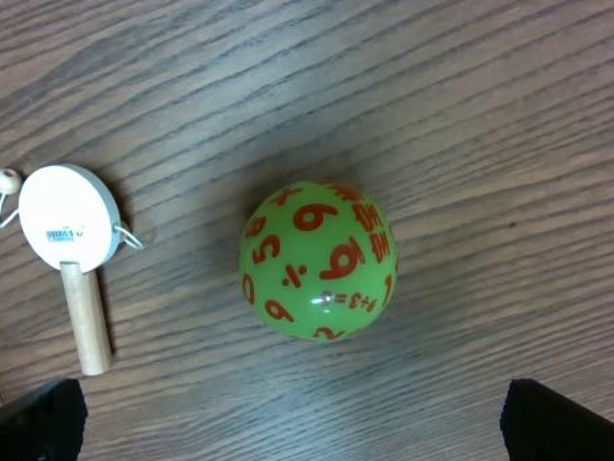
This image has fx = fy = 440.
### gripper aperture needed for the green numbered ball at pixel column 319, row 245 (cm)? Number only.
5.9

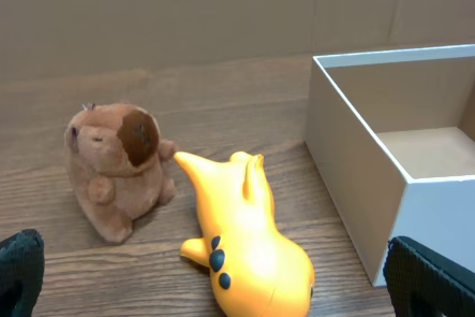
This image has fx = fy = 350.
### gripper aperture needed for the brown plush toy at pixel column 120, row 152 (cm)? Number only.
8.6

